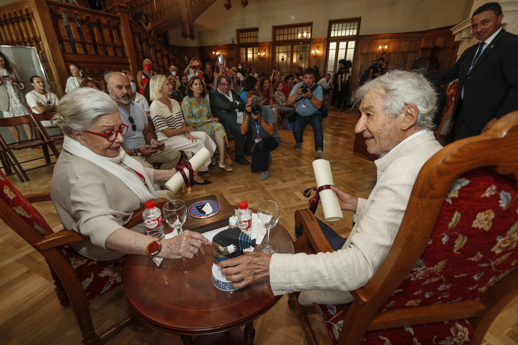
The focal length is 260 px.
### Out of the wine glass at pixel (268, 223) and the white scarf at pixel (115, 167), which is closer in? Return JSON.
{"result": "wine glass"}

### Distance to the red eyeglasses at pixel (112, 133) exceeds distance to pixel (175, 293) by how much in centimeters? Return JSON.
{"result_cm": 28.9}

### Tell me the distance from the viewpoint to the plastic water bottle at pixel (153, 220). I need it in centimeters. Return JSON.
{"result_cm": 99.6}

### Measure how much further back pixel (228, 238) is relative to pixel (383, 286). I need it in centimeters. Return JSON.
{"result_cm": 15.2}

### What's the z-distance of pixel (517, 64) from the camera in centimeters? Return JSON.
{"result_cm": 156.3}

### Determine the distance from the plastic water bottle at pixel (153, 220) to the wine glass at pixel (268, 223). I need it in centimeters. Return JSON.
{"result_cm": 43.6}

